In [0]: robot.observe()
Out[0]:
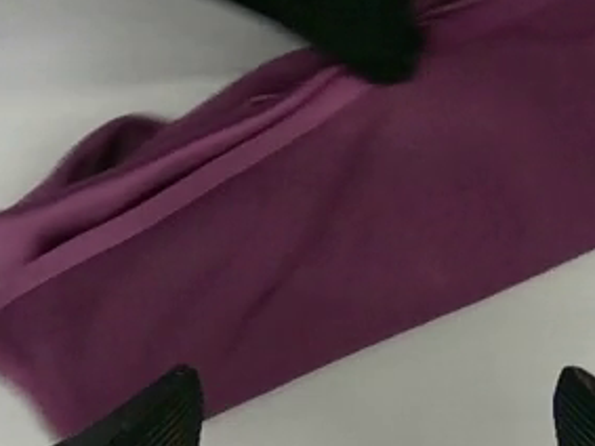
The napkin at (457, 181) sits 21.5 cm from the camera.
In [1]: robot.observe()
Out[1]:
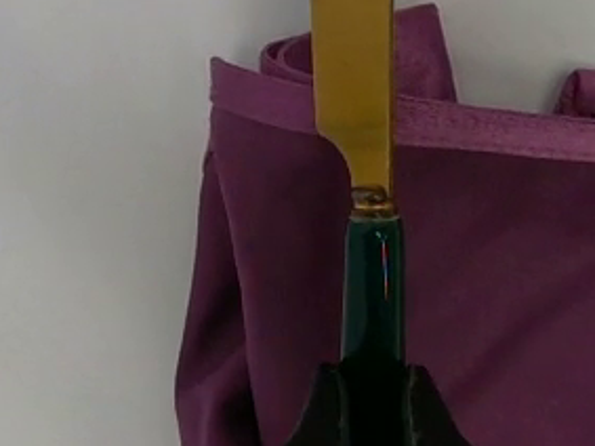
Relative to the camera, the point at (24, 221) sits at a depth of 21.9 cm.
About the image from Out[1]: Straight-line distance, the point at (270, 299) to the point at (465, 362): 4.3 cm.
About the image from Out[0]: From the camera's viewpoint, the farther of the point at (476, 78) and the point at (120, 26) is the point at (120, 26).
